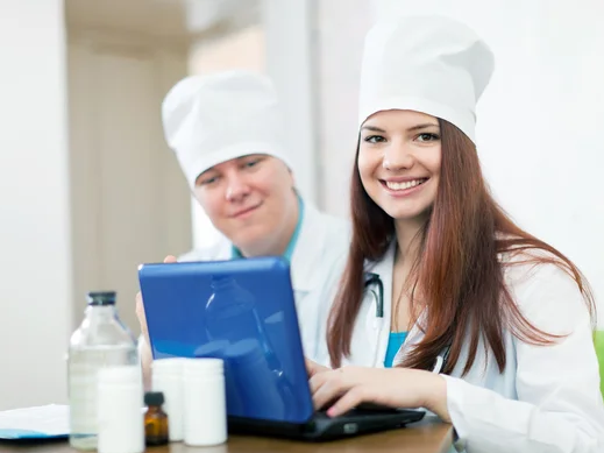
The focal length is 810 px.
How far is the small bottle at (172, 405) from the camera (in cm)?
107.3
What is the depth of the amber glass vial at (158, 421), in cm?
106.8
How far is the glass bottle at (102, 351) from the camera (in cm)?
107.1
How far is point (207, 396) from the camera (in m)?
1.04
